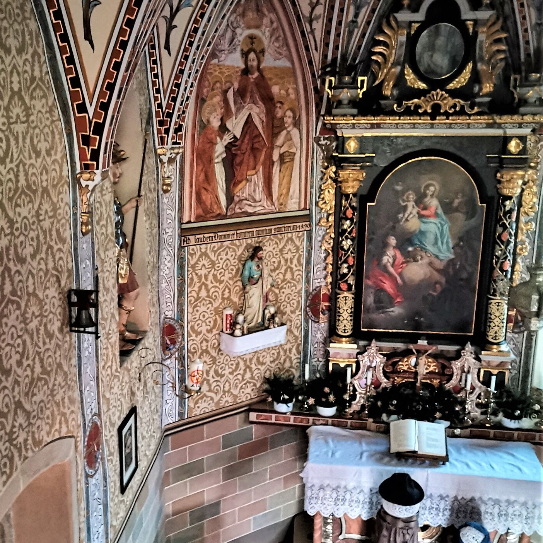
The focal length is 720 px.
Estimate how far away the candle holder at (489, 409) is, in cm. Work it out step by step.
Edges: (488, 387), (488, 426)
Actual span ≈ 31.5 cm
Span in pixels = 426 - 387 = 39 px
Distance from the camera = focal length × actual span / span in pixels = 720 × 31.5 / 39 = 581.5 cm
